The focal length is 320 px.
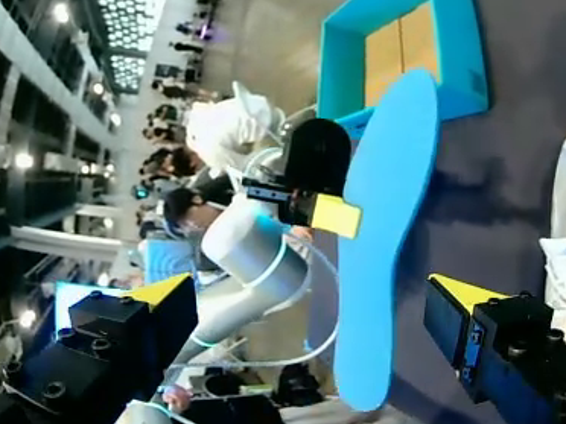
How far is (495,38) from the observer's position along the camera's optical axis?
414 millimetres

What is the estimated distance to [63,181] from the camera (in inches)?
249.01

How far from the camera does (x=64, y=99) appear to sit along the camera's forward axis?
5932 mm

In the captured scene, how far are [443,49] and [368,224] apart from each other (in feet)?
1.156

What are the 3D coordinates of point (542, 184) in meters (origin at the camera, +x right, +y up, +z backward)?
(0.384, 0.026, -0.363)

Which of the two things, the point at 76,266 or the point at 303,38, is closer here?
the point at 303,38

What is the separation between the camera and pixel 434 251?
0.569m

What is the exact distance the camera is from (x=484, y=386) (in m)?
0.066

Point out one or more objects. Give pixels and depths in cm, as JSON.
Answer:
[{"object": "insole", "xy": [382, 248], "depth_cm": 19.9}]

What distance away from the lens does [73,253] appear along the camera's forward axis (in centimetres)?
585.3

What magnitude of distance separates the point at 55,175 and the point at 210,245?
7.761 m

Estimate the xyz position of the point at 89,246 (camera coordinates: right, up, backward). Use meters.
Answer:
(-4.158, -0.890, -5.972)

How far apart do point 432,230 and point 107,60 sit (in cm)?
845.0

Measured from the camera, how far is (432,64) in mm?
557

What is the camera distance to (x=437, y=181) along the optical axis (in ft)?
1.856

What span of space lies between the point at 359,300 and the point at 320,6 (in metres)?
3.200

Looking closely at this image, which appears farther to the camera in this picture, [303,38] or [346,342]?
[303,38]
